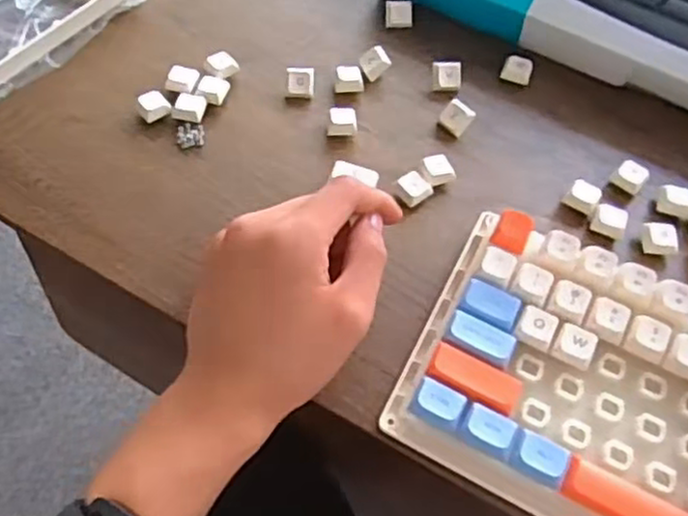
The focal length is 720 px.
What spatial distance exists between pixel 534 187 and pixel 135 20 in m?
0.29

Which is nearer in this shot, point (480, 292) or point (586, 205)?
point (480, 292)

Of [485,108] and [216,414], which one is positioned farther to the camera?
[485,108]

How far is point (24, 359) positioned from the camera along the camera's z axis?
3.641ft

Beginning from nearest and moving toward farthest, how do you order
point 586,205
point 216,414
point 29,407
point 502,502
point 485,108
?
1. point 216,414
2. point 502,502
3. point 586,205
4. point 485,108
5. point 29,407

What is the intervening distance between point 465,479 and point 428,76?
257 mm

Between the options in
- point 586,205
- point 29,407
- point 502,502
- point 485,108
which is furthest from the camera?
point 29,407

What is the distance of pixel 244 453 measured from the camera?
0.31 meters

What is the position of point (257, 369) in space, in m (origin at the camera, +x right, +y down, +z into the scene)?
(-0.037, 0.047, 0.305)

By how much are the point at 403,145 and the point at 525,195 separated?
78 mm

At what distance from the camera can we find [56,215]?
38.8cm

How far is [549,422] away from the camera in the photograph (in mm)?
334

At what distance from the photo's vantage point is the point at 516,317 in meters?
0.35

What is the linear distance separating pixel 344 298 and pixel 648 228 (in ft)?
0.65

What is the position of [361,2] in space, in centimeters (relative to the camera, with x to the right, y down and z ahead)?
(1.3, -18.5, 51.3)

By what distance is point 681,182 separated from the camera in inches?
17.34

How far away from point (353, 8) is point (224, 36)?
0.10 meters

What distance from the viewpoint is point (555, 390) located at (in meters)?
0.34

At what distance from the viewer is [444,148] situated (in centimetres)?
44.7

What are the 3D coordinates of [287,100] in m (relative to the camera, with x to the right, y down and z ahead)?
(-0.036, -0.102, 0.455)

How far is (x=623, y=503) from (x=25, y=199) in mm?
334

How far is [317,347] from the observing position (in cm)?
31.1

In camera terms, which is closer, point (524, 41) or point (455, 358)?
point (455, 358)
